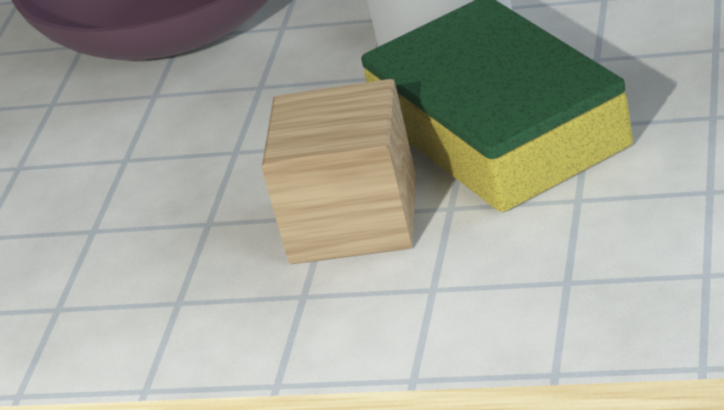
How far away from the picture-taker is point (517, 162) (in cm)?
78.7

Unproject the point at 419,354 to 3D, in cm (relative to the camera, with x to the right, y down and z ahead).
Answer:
(2.2, 5.8, 73.5)

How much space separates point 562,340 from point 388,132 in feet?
0.370

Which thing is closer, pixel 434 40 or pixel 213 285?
pixel 213 285

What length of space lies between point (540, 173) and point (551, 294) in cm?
6.8

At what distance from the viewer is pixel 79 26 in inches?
38.98

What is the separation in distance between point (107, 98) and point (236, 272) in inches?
6.95

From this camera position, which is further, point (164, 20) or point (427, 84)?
point (164, 20)

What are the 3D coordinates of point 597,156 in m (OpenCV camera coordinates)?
(0.099, -0.020, 0.809)

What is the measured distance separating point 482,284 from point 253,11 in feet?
0.794

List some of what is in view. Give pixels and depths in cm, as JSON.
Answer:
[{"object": "sponge", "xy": [502, 102], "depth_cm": 80.4}]

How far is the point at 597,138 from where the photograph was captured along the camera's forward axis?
0.804 meters

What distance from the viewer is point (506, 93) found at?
0.809m

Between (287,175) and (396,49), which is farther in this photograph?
(396,49)

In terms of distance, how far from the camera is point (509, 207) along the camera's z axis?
0.796 m

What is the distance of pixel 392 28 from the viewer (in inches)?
35.34

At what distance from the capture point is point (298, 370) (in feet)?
2.435

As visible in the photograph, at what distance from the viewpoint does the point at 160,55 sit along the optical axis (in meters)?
0.937
